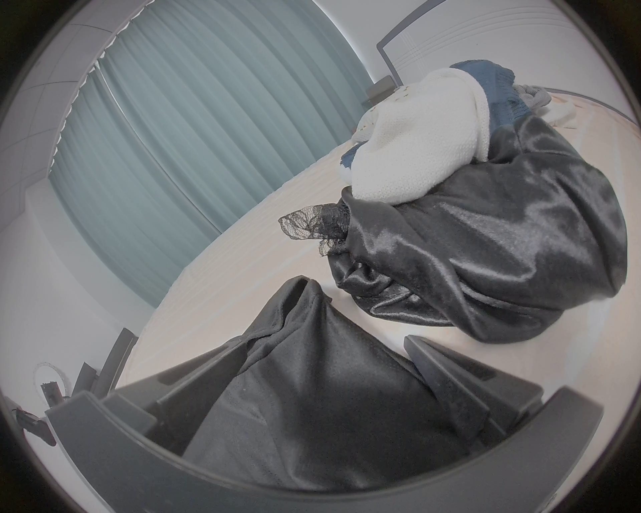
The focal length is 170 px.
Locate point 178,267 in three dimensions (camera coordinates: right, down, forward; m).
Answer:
(-1.470, 0.110, 1.479)

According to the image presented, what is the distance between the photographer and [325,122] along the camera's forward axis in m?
1.092

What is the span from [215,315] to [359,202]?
272 mm

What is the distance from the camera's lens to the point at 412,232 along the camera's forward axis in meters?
0.084

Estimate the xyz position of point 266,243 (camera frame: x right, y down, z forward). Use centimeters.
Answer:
(-10.8, -2.7, 34.4)

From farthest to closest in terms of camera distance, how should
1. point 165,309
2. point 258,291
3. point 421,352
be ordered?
point 165,309 > point 258,291 > point 421,352

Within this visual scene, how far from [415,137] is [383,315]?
0.125 m

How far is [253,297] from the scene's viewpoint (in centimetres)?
21.9

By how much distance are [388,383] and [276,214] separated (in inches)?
18.73

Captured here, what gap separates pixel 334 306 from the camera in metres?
0.134

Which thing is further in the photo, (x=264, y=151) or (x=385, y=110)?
(x=264, y=151)

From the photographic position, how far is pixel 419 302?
0.092m

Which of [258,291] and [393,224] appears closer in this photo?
[393,224]

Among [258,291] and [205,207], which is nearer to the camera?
[258,291]

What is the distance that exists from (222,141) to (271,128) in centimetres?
37.0

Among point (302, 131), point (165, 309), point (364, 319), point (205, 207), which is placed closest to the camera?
point (364, 319)

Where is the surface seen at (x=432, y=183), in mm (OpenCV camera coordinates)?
(73, -48, 96)

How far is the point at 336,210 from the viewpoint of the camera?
4.78 inches

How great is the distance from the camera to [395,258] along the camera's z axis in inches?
3.34

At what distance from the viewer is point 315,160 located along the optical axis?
120.8 cm

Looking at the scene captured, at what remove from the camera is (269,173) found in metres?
1.203

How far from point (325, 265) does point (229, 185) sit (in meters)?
1.358

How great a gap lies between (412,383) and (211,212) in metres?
1.598
